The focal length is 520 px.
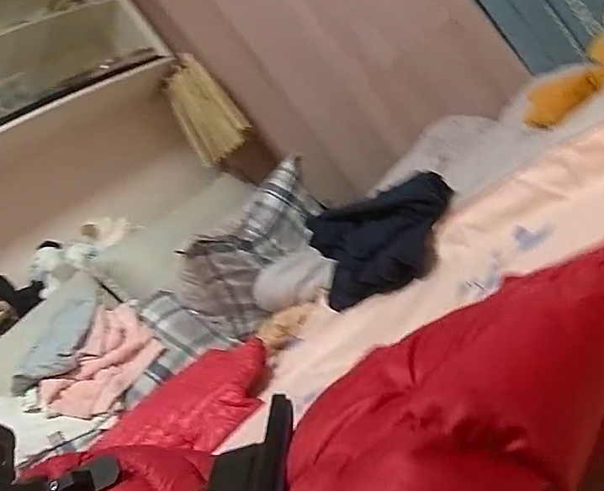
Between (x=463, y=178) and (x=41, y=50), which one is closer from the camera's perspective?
(x=463, y=178)

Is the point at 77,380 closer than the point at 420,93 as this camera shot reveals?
Yes

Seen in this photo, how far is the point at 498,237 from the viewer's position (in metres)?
0.813

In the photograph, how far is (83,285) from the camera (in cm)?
154.9

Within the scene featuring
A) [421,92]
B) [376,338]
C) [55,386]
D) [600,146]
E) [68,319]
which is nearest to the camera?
[600,146]

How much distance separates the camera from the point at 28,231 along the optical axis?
1.692 m

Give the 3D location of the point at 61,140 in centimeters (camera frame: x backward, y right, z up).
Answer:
(-187.3, -95.1, 42.5)

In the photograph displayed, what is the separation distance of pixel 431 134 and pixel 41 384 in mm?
1338

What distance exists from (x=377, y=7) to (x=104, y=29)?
48.56 inches

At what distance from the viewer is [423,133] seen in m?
1.686

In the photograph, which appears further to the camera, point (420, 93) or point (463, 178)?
point (420, 93)

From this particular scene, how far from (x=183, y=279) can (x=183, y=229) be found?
1.625 ft

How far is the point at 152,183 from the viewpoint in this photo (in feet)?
6.622

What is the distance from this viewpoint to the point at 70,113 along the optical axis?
69.52 inches

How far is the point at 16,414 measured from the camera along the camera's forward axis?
1035 millimetres

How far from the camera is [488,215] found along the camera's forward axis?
0.839 m

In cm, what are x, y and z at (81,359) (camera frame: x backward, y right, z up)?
(-111.7, -52.0, -26.0)

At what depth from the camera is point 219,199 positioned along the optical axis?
6.425 ft

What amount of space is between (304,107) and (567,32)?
97.9 cm

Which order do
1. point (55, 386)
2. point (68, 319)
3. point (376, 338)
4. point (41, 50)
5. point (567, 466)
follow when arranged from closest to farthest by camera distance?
1. point (567, 466)
2. point (376, 338)
3. point (55, 386)
4. point (68, 319)
5. point (41, 50)

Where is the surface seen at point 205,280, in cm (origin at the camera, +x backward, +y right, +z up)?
(-133.0, -25.0, -8.9)

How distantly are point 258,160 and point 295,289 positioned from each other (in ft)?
3.345

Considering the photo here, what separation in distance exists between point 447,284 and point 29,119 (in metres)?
1.494
